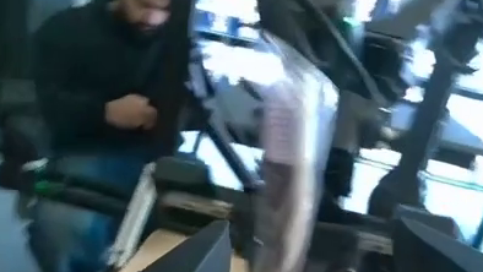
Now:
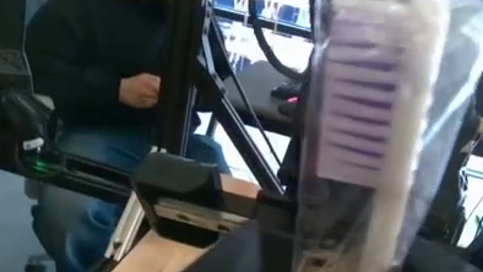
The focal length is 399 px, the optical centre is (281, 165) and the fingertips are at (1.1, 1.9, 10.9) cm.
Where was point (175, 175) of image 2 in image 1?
[181, 170]
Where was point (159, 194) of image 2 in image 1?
[167, 187]
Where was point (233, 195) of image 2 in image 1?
[223, 188]
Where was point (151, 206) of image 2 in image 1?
[160, 197]
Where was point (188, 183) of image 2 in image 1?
[191, 175]
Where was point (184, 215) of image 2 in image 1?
[187, 203]
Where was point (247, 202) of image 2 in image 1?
[234, 193]
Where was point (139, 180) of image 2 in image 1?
[152, 175]
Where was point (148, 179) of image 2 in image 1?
[160, 174]
